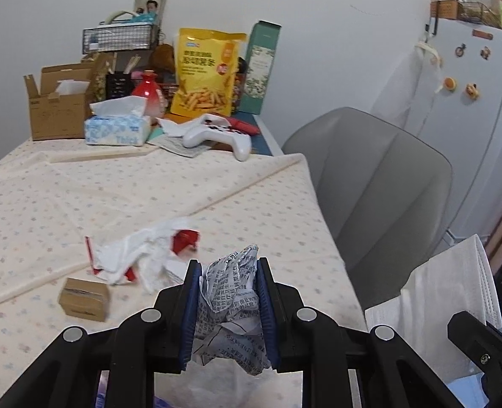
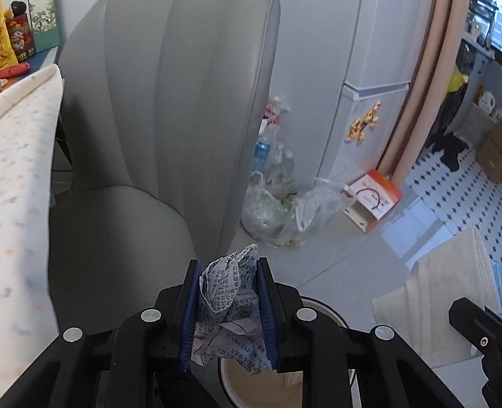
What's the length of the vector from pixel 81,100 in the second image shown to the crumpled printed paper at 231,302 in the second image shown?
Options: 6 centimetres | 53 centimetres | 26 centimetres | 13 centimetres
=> 53 centimetres
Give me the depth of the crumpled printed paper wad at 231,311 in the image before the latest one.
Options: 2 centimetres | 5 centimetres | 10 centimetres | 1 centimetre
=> 10 centimetres
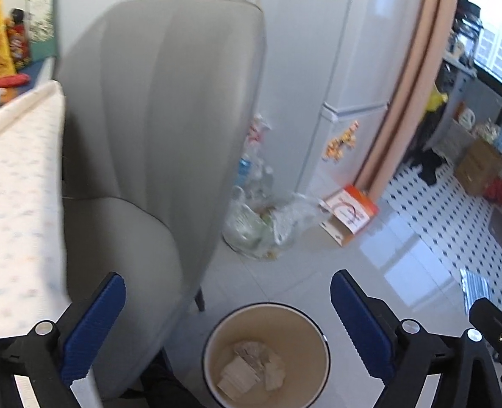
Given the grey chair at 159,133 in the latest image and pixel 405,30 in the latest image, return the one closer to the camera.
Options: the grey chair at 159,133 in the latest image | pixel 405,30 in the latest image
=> the grey chair at 159,133 in the latest image
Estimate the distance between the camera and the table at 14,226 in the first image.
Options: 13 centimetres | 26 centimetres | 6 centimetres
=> 26 centimetres
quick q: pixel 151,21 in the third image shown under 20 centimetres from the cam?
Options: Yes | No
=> No
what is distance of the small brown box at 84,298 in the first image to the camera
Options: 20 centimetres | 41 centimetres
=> 20 centimetres
